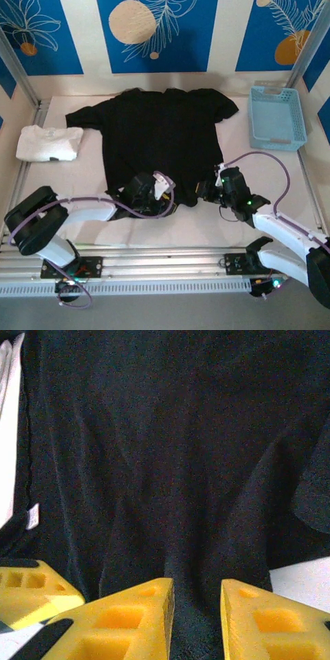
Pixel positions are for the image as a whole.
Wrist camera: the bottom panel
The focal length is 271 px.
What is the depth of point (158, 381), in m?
0.23
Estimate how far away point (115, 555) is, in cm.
21.6
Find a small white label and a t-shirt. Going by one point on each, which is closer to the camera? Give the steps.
Small white label: at (34, 516), depth ≈ 32.5 cm
T-shirt: at (182, 433), depth ≈ 20.0 cm
Comparison: 20.0 < 32.5
Closer to the camera: t-shirt
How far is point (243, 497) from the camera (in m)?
0.16
